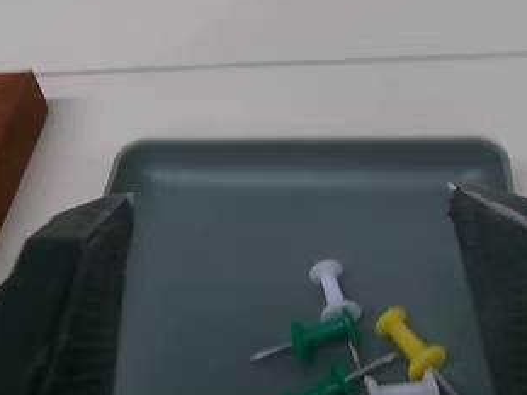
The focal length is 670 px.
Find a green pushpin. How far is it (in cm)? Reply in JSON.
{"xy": [306, 337], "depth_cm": 13.6}
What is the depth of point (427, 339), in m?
0.134
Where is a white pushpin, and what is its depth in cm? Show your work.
Location: (325, 273)
Edges: (326, 261), (341, 314)
Size in the image = √((341 - 326)² + (314 - 261)²) = 55 px
True size ≈ 1.2 cm
Depth = focal length × true size / size in the image = 670 × 1.2 / 55 = 14.6 cm
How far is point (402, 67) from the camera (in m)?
0.197
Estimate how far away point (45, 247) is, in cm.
7.5
